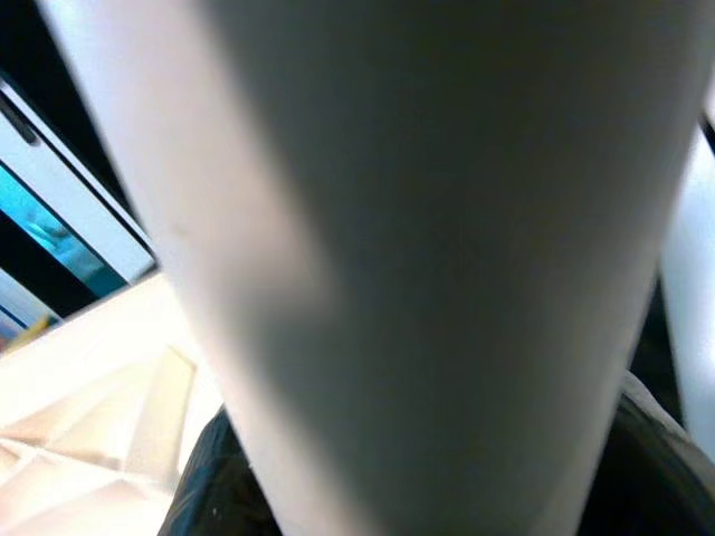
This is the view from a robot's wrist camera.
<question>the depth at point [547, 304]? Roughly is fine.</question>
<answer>5 cm</answer>
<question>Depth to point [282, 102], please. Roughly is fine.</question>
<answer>5 cm</answer>
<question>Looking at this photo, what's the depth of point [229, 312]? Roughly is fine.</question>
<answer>6 cm</answer>
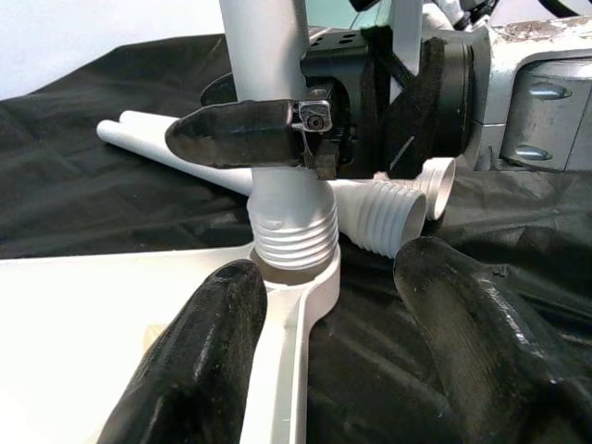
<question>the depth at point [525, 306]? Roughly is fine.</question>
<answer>7 cm</answer>
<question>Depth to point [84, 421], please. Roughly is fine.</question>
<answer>17 cm</answer>
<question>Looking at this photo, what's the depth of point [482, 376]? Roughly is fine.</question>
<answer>6 cm</answer>
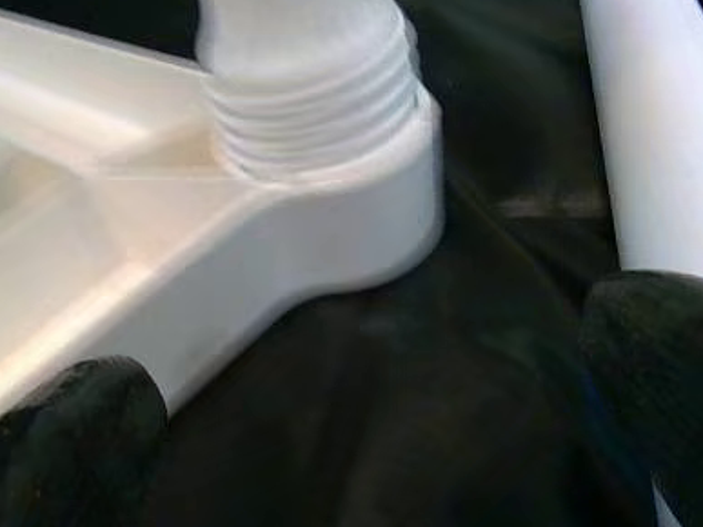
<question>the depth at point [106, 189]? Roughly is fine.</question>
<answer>17 cm</answer>
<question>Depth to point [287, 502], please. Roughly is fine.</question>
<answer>12 cm</answer>
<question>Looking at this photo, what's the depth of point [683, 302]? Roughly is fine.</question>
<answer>8 cm</answer>
